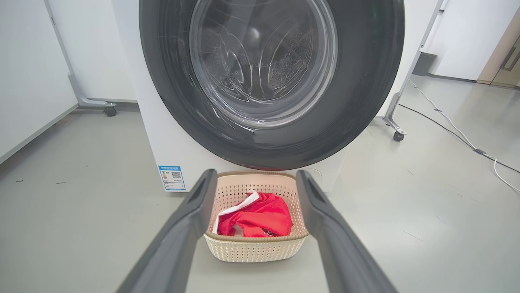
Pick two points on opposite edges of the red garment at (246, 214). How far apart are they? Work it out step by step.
Actual span ≈ 18.2 cm
Opposite edges: (223, 214), (289, 214)
Apparent span = 289 - 223 = 66 px
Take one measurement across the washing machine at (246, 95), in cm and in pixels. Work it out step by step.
Actual span ≈ 54.8 cm
Opposite edges: (136, 95), (386, 95)
Apparent span = 386 - 136 = 250 px
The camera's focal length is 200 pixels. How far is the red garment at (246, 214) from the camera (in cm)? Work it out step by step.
Distance from the camera = focal length · actual span / apparent span = 200 · 18.2 / 66 = 55.2 cm
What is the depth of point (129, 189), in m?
0.625
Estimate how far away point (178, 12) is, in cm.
38.5
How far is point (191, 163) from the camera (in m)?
0.613
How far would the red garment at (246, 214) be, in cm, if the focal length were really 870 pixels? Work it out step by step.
Distance from the camera = focal length · actual span / apparent span = 870 · 18.2 / 66 = 239.9 cm
